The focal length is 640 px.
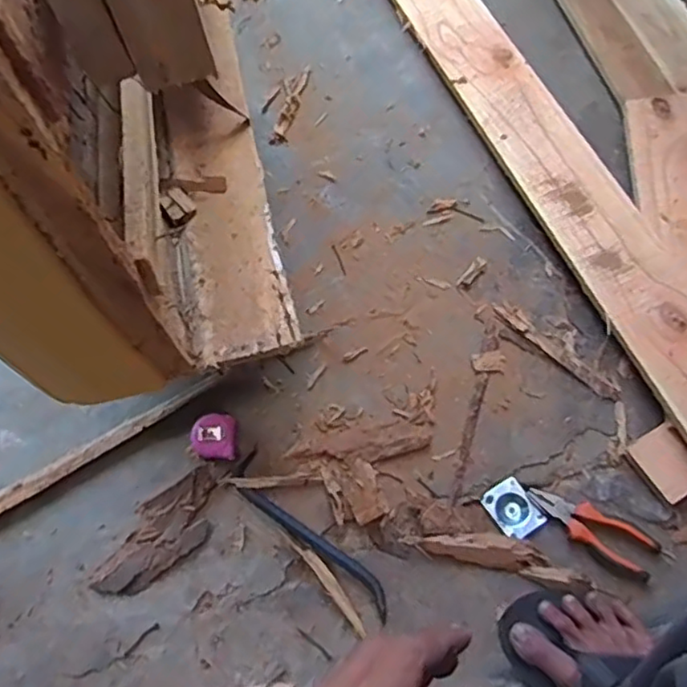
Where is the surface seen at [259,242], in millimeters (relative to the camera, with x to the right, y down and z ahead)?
(-103, -124, 786)

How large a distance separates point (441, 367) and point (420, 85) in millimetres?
484

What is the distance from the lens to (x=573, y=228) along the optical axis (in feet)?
2.92

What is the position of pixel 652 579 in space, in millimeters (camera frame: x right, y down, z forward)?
(369, 283, 763)

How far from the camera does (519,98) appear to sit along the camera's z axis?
0.97 meters

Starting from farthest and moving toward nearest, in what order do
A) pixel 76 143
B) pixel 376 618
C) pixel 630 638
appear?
pixel 76 143
pixel 376 618
pixel 630 638

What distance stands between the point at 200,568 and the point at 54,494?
21.0 cm

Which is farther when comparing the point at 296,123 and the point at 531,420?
the point at 296,123

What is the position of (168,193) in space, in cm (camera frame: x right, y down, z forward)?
(-22.4, -19.2, 81.8)

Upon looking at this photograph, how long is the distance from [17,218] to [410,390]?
0.53 metres

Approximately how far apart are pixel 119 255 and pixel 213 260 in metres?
0.24

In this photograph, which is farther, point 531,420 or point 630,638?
point 531,420

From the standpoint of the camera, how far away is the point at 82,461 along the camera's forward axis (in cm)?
81.9

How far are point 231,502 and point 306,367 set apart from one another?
20.5cm

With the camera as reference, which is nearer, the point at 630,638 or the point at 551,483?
the point at 630,638

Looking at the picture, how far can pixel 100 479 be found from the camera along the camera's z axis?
0.82m

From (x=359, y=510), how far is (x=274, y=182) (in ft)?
1.64

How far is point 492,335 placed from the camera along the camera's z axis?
0.88 m

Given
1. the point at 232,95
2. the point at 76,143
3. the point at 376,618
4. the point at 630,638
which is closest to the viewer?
the point at 630,638

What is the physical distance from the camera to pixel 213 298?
75.5cm

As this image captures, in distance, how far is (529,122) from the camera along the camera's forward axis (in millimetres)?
958

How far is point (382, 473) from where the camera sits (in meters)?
0.82

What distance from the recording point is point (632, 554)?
2.533ft
